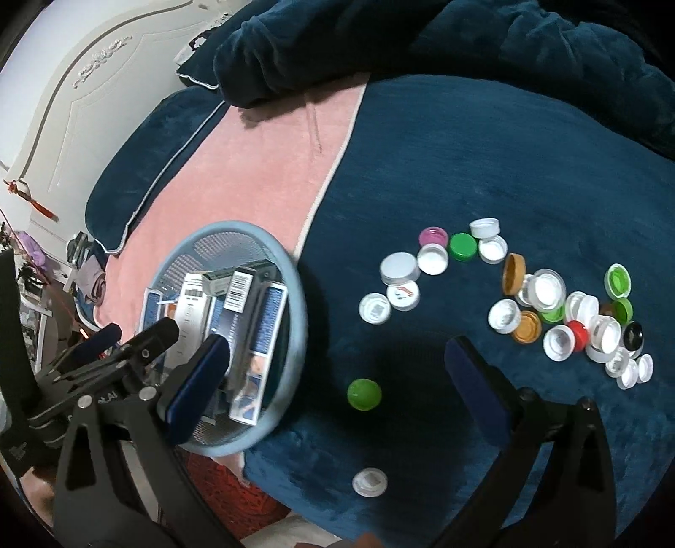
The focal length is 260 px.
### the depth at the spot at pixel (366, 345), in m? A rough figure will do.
0.24 meters

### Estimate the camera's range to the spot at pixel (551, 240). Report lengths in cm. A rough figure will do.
21 centimeters

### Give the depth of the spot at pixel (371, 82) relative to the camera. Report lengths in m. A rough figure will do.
0.42 meters

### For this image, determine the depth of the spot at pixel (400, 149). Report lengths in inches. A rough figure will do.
13 inches

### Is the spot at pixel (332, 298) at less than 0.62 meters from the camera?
yes

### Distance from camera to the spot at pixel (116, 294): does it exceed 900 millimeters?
no

